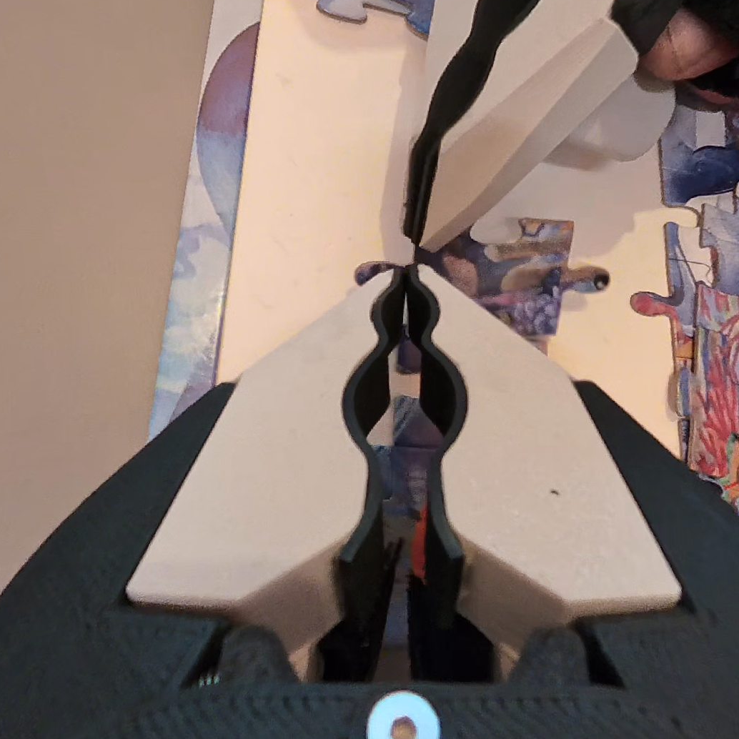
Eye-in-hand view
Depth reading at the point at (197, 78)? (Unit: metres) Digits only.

0.161

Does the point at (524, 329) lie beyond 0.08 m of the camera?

Yes.

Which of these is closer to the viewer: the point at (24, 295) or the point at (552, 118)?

point at (552, 118)

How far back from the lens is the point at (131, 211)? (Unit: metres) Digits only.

0.151

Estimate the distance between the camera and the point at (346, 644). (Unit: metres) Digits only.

0.145

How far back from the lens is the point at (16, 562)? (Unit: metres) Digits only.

0.134

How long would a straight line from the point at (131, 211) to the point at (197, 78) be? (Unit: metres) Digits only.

0.044

